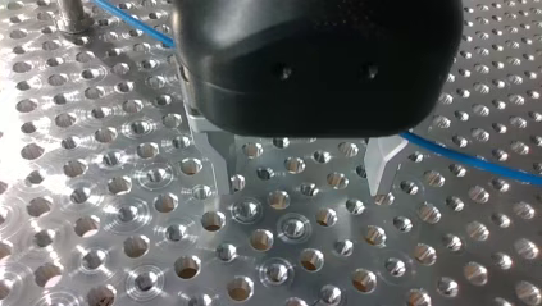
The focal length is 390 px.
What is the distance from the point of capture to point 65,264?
0.435 ft

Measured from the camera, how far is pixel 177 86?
0.196m

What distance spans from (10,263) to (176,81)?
0.351 feet

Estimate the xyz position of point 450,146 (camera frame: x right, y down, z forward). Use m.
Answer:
(0.088, -0.003, 0.190)

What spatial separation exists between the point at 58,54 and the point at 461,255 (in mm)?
210

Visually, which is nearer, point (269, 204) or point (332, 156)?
point (269, 204)

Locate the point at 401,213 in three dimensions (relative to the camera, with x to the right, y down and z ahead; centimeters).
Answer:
(5.5, 2.5, 16.1)

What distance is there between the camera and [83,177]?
156 mm

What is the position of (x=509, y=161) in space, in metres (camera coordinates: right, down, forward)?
(0.115, 0.004, 0.188)

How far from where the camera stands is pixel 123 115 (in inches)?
7.05

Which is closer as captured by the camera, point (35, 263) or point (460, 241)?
point (35, 263)

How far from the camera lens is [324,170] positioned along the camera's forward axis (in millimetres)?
171

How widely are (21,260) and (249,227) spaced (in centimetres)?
7.9

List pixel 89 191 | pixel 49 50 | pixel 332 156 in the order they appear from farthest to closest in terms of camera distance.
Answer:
pixel 49 50 → pixel 332 156 → pixel 89 191

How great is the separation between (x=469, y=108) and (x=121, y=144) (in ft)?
0.583

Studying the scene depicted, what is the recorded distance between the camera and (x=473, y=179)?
17.8 cm

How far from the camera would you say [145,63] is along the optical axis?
20.5 cm

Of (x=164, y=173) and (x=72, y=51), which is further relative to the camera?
(x=72, y=51)

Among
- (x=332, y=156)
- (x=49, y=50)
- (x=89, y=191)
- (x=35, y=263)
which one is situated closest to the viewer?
(x=35, y=263)

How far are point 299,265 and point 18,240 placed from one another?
99mm

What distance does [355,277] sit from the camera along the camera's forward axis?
143 millimetres

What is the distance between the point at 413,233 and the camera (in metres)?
0.156

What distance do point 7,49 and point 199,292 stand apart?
16.2cm
